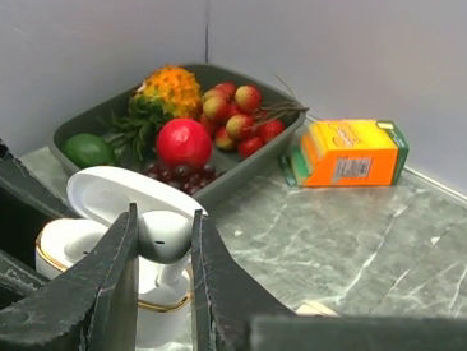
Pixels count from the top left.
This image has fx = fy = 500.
Compared with the jaws, is the white charging case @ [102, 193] on the left or the right? Return JSON.
Answer:
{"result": "left"}
Give the distance from the end effector fingertips to the white earbud @ [165, 231]. Answer in millimeters. Roughly is fine. Return JSON.
Answer:
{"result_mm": 3}
How far ahead of the fingertips is the white charging case, measured along the gripper's pointing direction, in millimeters? Roughly is fine. Return JSON.
Answer:
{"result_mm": 18}
